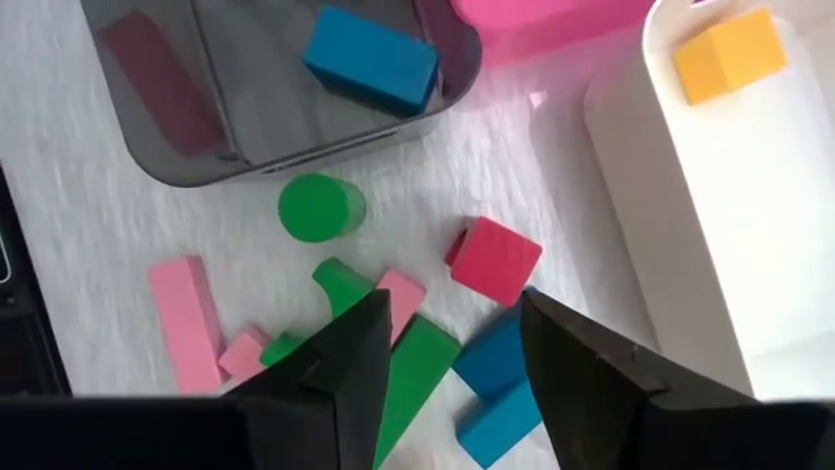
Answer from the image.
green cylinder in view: 1.
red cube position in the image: x=496, y=259
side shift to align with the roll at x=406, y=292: Can't see any roll.
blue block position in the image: x=372, y=59
